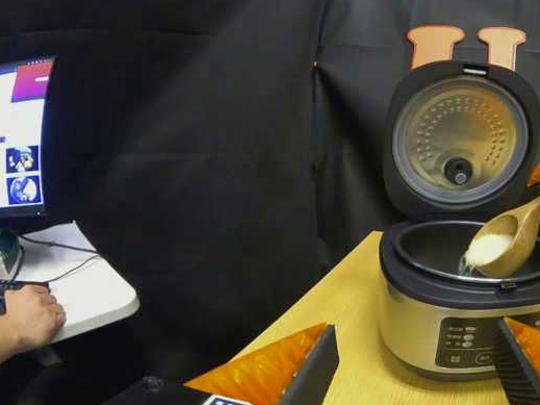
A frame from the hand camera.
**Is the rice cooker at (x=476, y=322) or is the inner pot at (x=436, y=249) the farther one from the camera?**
inner pot

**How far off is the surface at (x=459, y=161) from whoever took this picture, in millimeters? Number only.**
373

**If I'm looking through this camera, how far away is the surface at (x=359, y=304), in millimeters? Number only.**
457

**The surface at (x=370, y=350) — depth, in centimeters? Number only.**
34.4

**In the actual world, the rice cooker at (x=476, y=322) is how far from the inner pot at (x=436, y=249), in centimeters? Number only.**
15.2

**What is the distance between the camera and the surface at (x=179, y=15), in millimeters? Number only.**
702

